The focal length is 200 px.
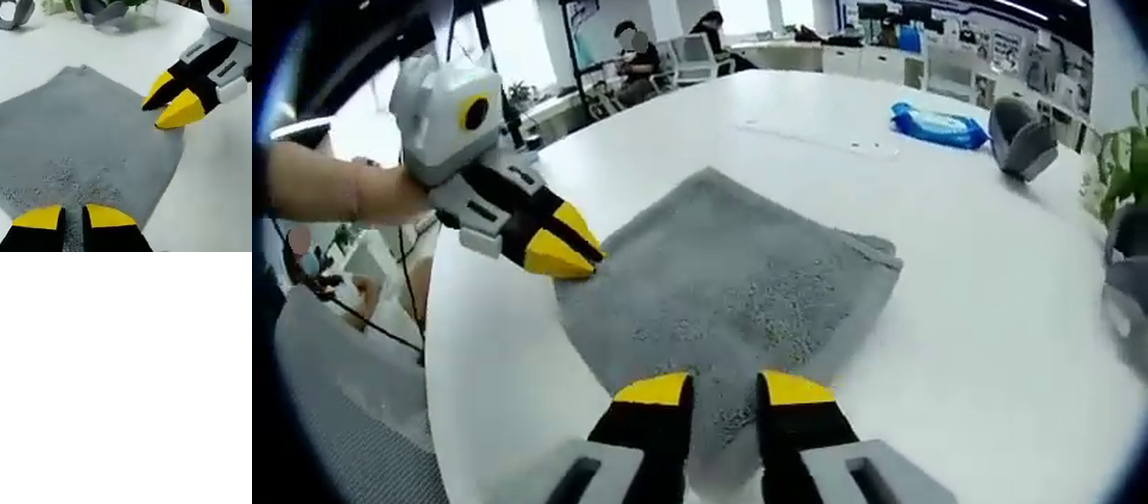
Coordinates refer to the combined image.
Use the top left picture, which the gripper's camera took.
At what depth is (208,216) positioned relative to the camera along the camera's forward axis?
0.176 metres

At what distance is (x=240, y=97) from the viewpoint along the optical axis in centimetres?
38.0

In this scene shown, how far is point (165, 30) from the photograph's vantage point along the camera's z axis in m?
0.626

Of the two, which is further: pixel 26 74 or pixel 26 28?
pixel 26 28

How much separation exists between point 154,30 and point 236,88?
0.509 m

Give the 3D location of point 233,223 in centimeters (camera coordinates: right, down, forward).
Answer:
(12.0, 10.1, 17.3)

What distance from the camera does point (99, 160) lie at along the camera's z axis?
150 mm

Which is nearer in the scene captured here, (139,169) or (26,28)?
(139,169)

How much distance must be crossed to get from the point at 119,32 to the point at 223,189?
469mm

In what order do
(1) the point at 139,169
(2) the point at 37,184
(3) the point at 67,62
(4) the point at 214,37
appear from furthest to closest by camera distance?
(3) the point at 67,62
(4) the point at 214,37
(1) the point at 139,169
(2) the point at 37,184

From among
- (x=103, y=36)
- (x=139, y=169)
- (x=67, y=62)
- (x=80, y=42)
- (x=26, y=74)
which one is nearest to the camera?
(x=139, y=169)

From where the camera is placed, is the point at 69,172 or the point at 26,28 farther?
the point at 26,28

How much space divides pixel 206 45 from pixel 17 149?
215 millimetres

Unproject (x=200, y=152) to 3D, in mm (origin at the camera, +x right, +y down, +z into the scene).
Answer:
(94, 34, 237)

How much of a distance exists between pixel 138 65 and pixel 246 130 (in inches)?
9.21

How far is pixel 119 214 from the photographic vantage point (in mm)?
100

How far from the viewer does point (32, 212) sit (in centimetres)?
9.2

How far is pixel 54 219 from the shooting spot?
91 millimetres

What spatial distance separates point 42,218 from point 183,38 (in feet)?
2.148

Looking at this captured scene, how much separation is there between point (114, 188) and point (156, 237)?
6.6 centimetres

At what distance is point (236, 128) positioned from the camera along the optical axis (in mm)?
295

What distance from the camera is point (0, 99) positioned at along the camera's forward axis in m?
0.232

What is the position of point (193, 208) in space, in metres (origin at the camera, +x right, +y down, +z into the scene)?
(0.070, 0.080, 0.180)
